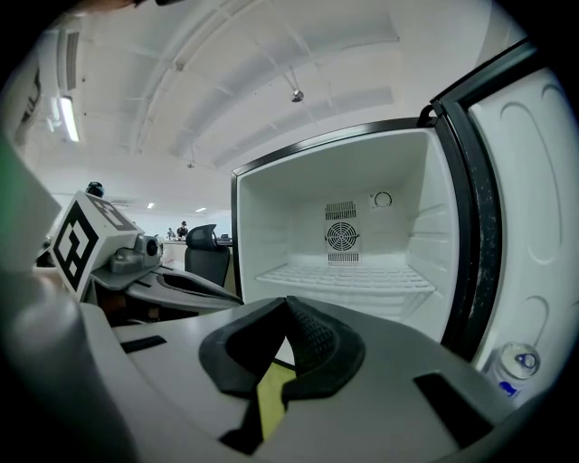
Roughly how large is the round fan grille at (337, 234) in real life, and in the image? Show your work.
Physical size ≈ 8.3 cm
Edge pixels: (328, 230), (354, 243)
Size in pixels = √((354 − 328)² + (243 − 230)²) = 29 px
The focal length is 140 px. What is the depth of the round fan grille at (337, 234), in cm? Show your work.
Distance from the camera = focal length × physical size ÷ size in pixels = 140 × 8.3 ÷ 29 = 40.1 cm
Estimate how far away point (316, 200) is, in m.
0.417
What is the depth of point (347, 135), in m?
0.173
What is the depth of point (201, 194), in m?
3.604
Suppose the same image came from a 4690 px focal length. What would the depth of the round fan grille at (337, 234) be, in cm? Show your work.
Distance from the camera = focal length × physical size ÷ size in pixels = 4690 × 8.3 ÷ 29 = 1342.3 cm
